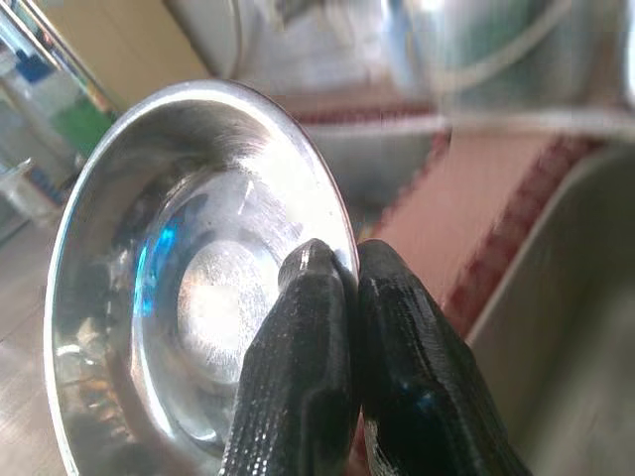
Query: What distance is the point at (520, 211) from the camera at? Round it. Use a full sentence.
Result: Seen from the camera, the point at (520, 211) lies at a depth of 9 inches.
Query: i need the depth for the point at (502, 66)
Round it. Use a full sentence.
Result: Judging by eye, the point at (502, 66) is 9 inches from the camera.
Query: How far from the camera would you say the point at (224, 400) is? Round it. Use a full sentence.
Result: The depth at the point at (224, 400) is 6 inches.
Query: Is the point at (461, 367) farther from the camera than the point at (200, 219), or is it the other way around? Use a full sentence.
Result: Of the point at (461, 367) and the point at (200, 219), the more distant from the viewpoint is the point at (200, 219).
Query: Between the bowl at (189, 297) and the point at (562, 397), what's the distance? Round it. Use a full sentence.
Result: Measured in 3D, the distance from the bowl at (189, 297) to the point at (562, 397) is 10 inches.
